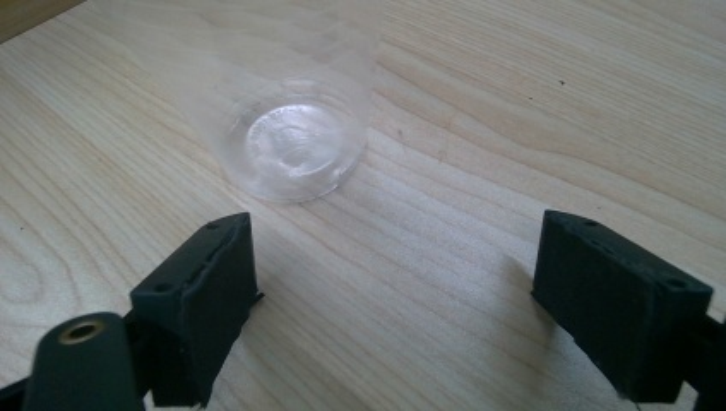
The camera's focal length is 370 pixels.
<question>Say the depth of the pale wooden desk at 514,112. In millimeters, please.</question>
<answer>The camera is 135 mm from the pale wooden desk at 514,112.</answer>
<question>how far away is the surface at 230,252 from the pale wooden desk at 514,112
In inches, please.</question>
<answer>Straight line: 4.3 in.</answer>
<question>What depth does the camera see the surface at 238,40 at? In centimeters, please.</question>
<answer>Somewhere near 15.4 cm.</answer>
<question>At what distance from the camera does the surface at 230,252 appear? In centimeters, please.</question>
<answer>It's about 7.4 cm away.</answer>
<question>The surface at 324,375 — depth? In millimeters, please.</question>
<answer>About 92 mm from the camera.</answer>
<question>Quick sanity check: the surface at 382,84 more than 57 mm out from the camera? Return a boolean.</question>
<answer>True</answer>
